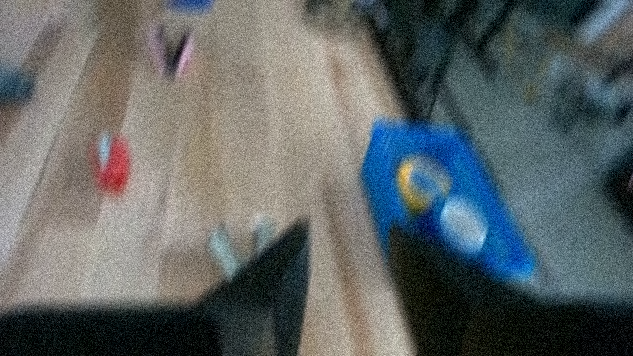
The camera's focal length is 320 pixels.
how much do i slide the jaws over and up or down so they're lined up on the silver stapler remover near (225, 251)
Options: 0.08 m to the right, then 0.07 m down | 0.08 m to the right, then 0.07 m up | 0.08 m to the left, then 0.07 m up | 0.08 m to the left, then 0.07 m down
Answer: 0.08 m to the left, then 0.07 m down
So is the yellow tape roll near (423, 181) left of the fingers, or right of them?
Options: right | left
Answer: right
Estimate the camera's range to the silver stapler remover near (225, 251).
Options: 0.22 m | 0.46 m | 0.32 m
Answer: 0.22 m
